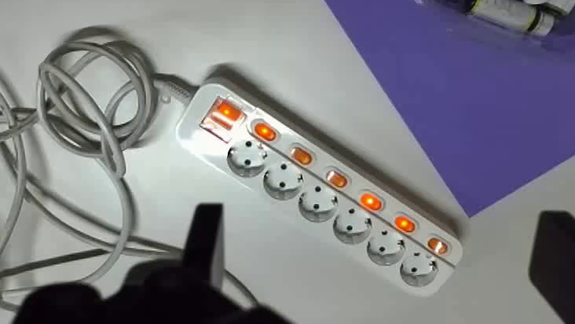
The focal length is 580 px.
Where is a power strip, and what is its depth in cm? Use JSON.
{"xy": [324, 194], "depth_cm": 57.9}
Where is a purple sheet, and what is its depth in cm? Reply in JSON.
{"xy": [502, 110], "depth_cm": 57.5}
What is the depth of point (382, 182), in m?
0.60
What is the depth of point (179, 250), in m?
0.63
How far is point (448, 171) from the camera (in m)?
0.60
